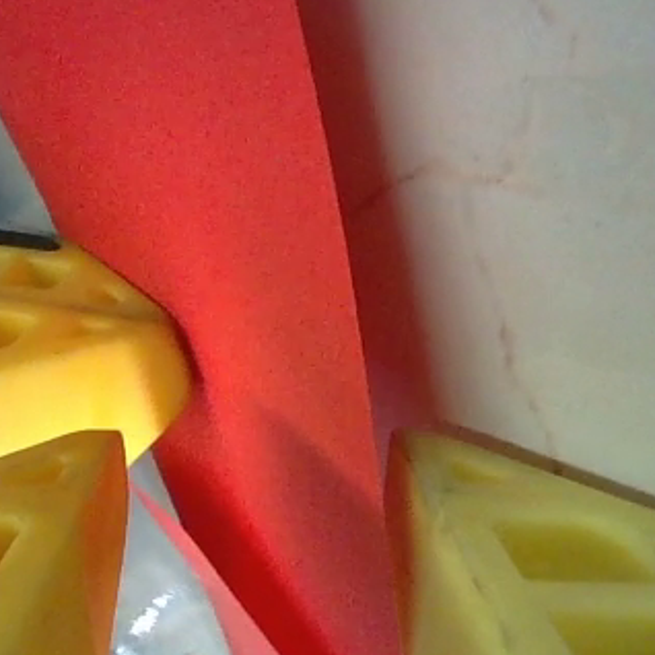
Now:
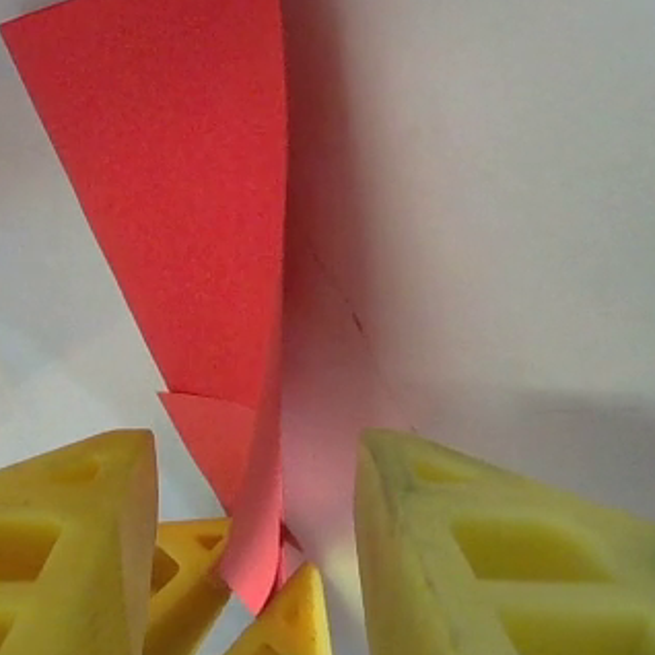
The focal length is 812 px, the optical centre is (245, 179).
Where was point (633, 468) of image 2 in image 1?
out of view
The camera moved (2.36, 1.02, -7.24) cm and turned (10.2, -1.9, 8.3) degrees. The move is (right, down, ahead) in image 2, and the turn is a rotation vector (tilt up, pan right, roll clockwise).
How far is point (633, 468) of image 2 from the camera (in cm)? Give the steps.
Same point in image 1: out of view, so can't triangulate
Estimated depth ≈ 11.9 cm
